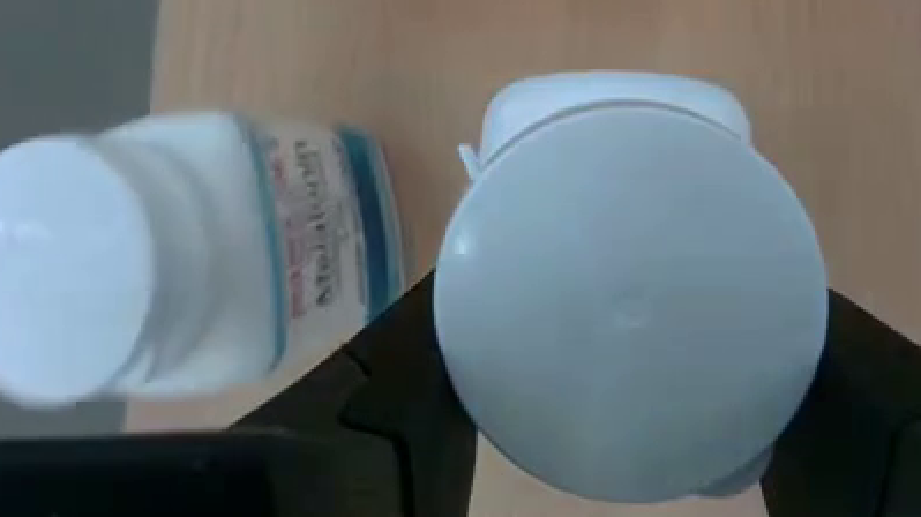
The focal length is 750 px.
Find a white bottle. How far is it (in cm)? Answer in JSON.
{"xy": [174, 255], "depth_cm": 11.2}
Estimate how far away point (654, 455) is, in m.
0.073
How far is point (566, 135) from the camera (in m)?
0.071
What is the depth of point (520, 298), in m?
0.072
